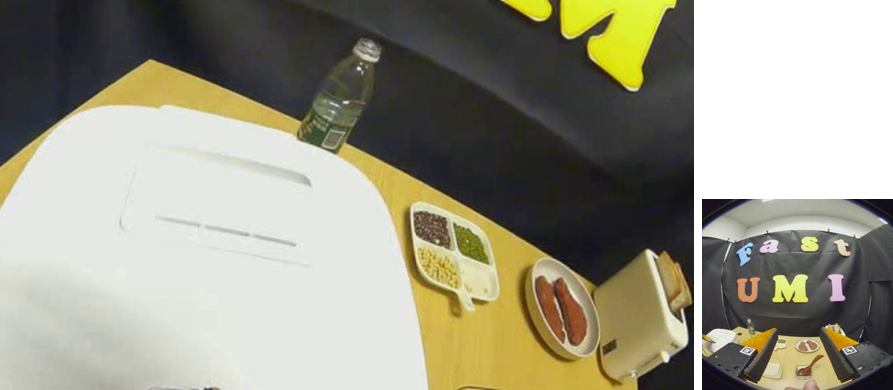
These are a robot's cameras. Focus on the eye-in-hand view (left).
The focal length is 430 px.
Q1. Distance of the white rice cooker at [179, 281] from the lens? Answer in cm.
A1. It's 17.0 cm away.

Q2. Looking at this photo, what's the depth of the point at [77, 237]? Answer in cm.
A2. That's 16.0 cm.

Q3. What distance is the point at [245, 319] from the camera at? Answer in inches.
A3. That's 6.8 in.

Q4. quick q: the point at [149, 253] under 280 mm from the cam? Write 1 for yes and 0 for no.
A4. 1

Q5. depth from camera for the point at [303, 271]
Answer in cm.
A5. Approximately 20.5 cm.

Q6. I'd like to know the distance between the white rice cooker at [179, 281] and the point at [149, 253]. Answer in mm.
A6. Somewhere around 21 mm.

